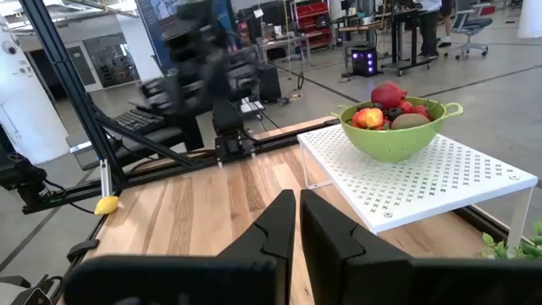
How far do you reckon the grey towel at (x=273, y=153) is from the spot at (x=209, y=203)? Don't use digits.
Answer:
Grey towel not visible.
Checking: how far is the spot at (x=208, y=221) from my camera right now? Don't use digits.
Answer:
Sixty-one centimetres.
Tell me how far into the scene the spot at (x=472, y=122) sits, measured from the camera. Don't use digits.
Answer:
Two hundred forty-nine centimetres.
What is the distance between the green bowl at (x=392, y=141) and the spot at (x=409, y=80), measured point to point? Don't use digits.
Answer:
Four hundred one centimetres.
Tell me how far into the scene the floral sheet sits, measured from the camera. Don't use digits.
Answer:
Floral sheet not found.
